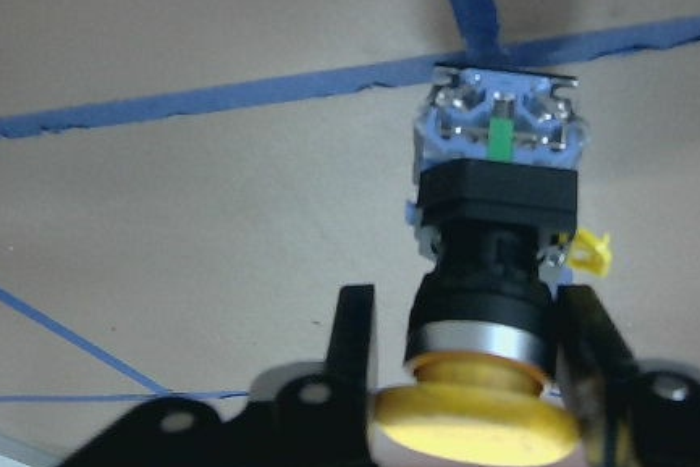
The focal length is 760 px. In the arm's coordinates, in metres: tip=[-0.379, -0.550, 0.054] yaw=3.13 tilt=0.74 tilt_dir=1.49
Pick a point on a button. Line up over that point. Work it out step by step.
Button: pixel (498, 188)
Where the gripper would land: (468, 320)
Gap right in the image ≈ 0.005 m
Gap up in the image ≈ 0.024 m
Image right, in the arm's axes = (cos(yaw), sin(yaw)) = (cos(3.13), sin(3.13)) = (-1.000, 0.012)
Image up, in the arm's axes = (-sin(yaw), cos(yaw)) = (-0.012, -1.000)
Move = gap right × image right + gap up × image up = 0.005 × (-1.000, 0.012) + 0.024 × (-0.012, -1.000) = (-0.005, -0.024) m
Target = tip + move = (-0.379, -0.550) + (-0.005, -0.024) = (-0.384, -0.574) m
Distance to move = √((-0.005)² + (-0.024)²) = 0.025 m
Lined up already (within 0.02 m)? 0.025 ≥ 0.02, so no
